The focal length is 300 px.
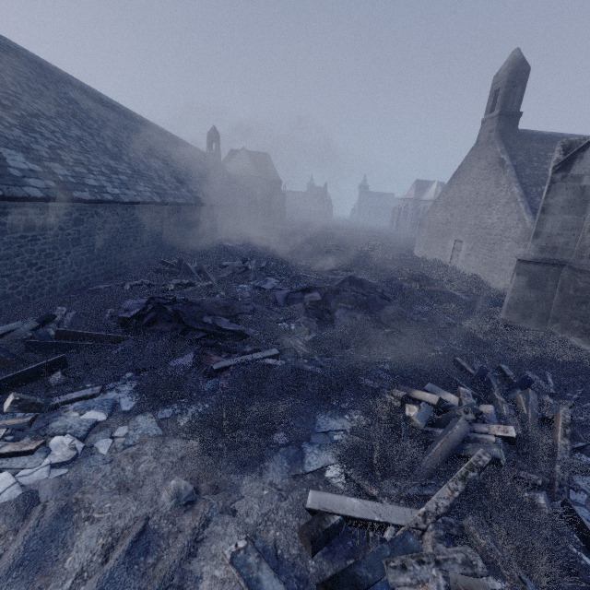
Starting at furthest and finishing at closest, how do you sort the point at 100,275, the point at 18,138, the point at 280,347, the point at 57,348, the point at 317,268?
the point at 317,268 → the point at 100,275 → the point at 18,138 → the point at 280,347 → the point at 57,348

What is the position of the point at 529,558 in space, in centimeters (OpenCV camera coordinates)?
(214, 240, 269)

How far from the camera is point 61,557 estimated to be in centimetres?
262

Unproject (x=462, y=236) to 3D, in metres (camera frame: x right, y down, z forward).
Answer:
(11.45, -4.01, 20.19)

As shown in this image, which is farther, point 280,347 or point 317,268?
point 317,268

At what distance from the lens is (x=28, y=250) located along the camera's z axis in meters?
7.78

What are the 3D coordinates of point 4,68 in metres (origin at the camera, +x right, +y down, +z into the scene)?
(-10.73, -8.35, 10.88)

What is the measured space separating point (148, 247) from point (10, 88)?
6.86 m

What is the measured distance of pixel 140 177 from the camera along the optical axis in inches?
568

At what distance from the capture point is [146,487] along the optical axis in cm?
327

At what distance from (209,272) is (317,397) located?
7.70 metres

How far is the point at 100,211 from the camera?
34.1 feet

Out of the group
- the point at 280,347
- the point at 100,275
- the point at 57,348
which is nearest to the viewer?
the point at 57,348

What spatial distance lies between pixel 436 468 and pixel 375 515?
38.9 inches

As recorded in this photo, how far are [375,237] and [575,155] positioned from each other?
3752 cm

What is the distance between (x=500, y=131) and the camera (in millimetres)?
17672

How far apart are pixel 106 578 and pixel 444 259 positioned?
2408cm

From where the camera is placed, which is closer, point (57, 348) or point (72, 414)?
point (72, 414)

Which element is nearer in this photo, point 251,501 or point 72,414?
point 251,501

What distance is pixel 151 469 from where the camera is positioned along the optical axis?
3.50m

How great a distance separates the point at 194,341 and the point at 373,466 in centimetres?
411

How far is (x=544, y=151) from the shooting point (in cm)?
1736

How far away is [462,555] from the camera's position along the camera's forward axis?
8.94 feet
